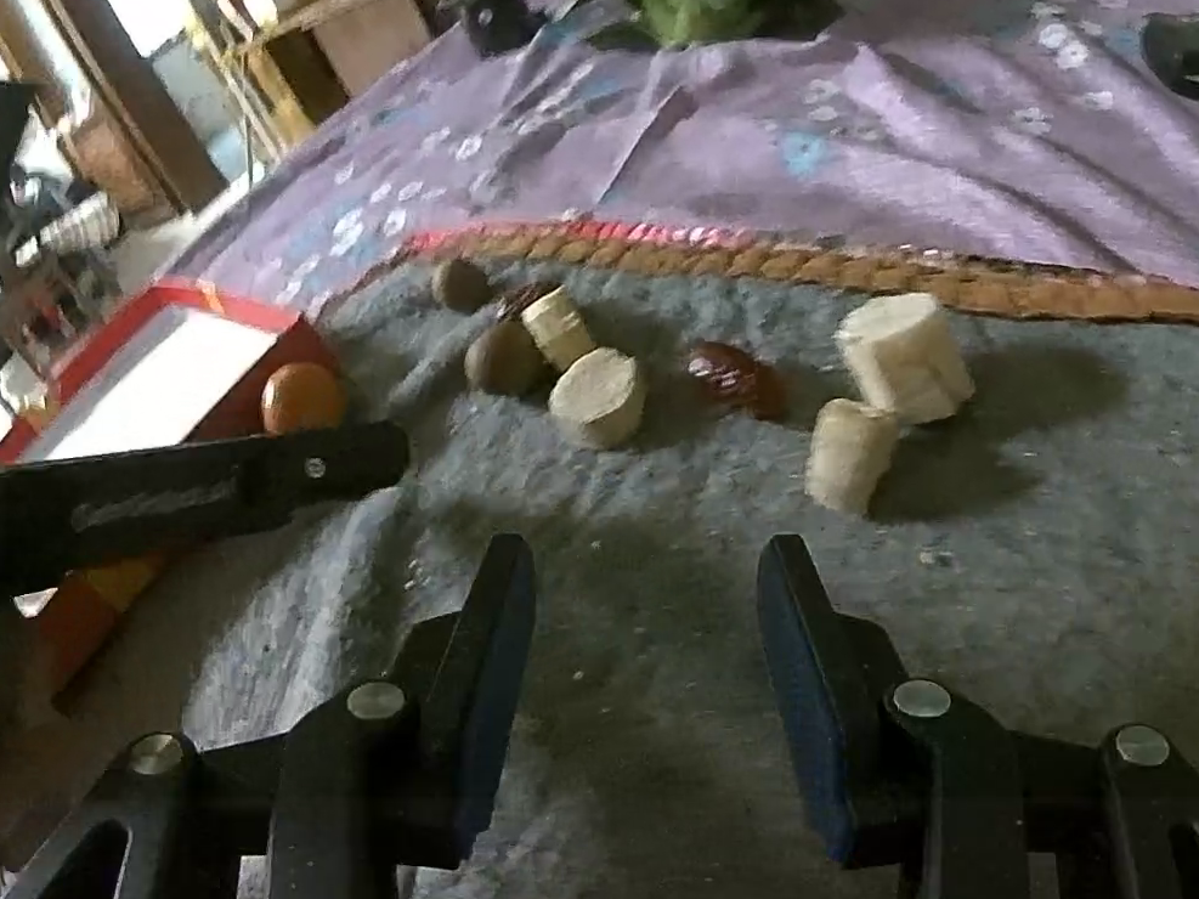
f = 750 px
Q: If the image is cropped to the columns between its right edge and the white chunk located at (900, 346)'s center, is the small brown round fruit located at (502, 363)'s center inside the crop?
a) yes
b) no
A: b) no
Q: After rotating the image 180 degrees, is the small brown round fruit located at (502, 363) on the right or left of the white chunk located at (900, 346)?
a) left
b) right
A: b) right
